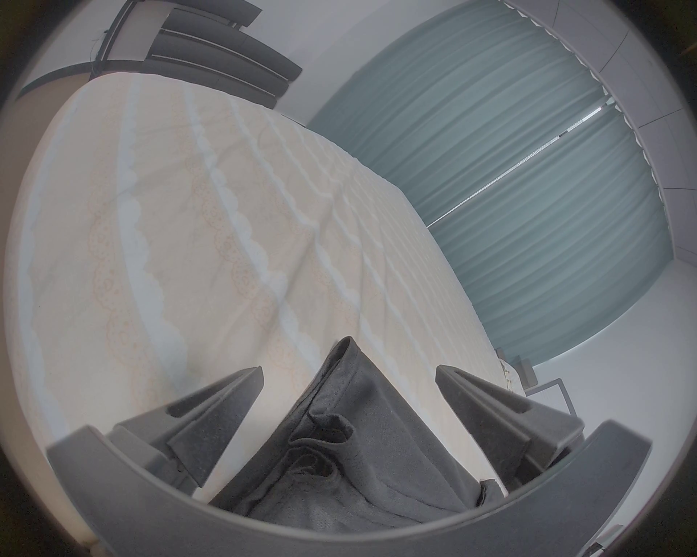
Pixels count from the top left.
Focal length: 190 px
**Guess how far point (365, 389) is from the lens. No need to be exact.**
Point (365, 389) sits about 0.12 meters away.

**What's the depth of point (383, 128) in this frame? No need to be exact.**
I'd say 1.38 meters.

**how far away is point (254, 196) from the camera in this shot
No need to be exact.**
It's roughly 0.15 meters from the lens.

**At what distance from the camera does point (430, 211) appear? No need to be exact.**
Maybe 1.42 meters.

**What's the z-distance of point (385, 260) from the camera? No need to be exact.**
Roughly 0.31 meters.

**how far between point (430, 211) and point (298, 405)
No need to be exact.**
I'd say 1.63 meters.

